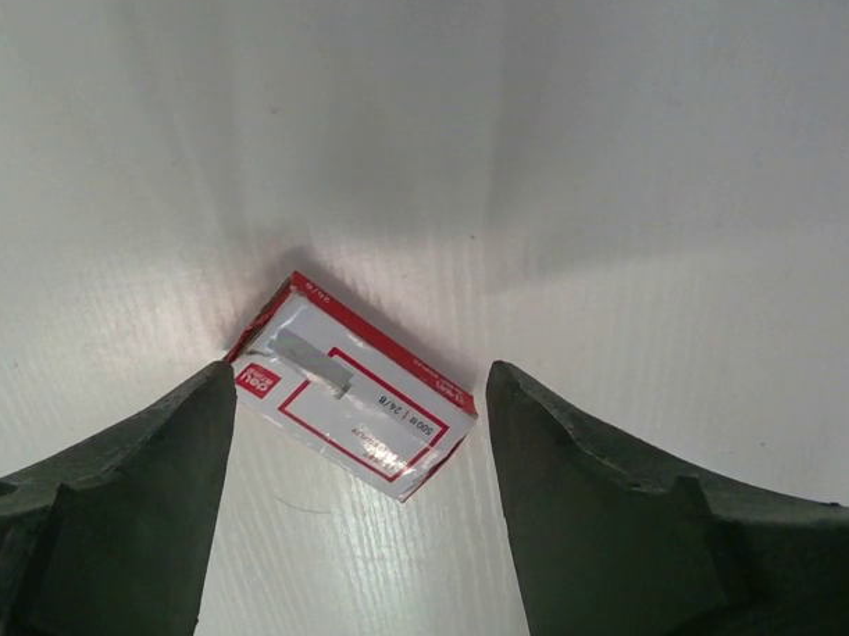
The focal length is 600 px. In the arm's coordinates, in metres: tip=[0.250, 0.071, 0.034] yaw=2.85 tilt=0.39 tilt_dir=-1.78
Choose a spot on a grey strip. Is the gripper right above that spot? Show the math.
Grey strip: pixel (313, 363)
Where the gripper would land: (362, 343)
Offset right in the picture ≈ -0.013 m
Offset up in the picture ≈ -0.005 m
Picture right, in the arm's axes = (cos(yaw), sin(yaw)) = (cos(2.85), sin(2.85)) = (-0.958, 0.287)
Picture up, in the arm's axes = (-sin(yaw), cos(yaw)) = (-0.287, -0.958)
Move = offset right * picture right + offset up * picture up = -0.013 * (-0.958, 0.287) + (-0.005) * (-0.287, -0.958) = (0.014, 0.001) m
Goal = tip + move = (0.250, 0.071) + (0.014, 0.001) = (0.264, 0.072) m
Distance to move = sqrt(0.014^2 + 0.001^2) = 0.014 m
Lined up (within 0.02 m)? 0.014 < 0.02, so yes
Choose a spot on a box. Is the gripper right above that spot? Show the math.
Box: pixel (386, 407)
Where the gripper would land: (362, 343)
Offset right in the picture ≈ 0.007 m
Offset up in the picture ≈ -0.020 m
Picture right, in the arm's axes = (cos(yaw), sin(yaw)) = (cos(2.85), sin(2.85)) = (-0.958, 0.287)
Picture up, in the arm's axes = (-sin(yaw), cos(yaw)) = (-0.287, -0.958)
Move = offset right * picture right + offset up * picture up = 0.007 * (-0.958, 0.287) + (-0.020) * (-0.287, -0.958) = (-0.001, 0.021) m
Goal = tip + move = (0.250, 0.071) + (-0.001, 0.021) = (0.249, 0.092) m
Distance to move = sqrt((-0.001)^2 + 0.021^2) = 0.021 m
Lined up (within 0.02 m)? 0.021 >= 0.02, so no
